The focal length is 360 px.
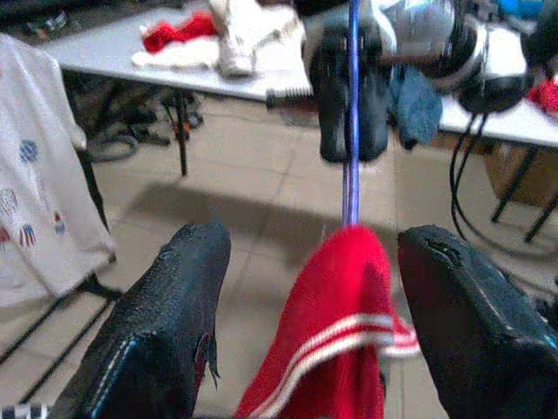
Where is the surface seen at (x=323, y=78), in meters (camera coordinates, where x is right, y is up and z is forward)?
(0.025, 0.082, 0.216)

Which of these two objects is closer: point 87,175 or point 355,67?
point 355,67

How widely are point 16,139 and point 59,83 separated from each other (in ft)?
0.482

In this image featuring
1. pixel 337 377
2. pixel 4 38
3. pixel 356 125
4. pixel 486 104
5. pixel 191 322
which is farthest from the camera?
pixel 4 38

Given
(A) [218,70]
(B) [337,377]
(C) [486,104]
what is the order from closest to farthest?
1. (B) [337,377]
2. (C) [486,104]
3. (A) [218,70]

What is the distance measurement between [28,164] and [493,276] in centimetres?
92.0

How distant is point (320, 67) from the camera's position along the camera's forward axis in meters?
0.219

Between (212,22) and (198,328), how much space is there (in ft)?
3.171

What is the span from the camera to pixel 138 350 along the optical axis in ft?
0.182

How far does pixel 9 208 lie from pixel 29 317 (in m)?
0.406

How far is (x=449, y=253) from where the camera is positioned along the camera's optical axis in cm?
7.7

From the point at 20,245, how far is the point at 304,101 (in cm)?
87.2

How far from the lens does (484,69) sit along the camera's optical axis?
34.2 centimetres

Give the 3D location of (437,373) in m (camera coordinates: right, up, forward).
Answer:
(0.035, -0.036, 0.079)

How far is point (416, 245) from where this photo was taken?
0.087 meters

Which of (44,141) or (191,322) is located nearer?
(191,322)

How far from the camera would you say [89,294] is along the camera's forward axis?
3.561ft

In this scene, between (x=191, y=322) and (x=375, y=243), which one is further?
(x=375, y=243)

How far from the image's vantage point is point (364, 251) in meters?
0.112

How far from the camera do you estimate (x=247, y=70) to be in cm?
79.5

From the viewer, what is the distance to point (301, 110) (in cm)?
24.8

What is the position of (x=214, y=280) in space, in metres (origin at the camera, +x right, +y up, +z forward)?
(-0.016, -0.016, 0.082)
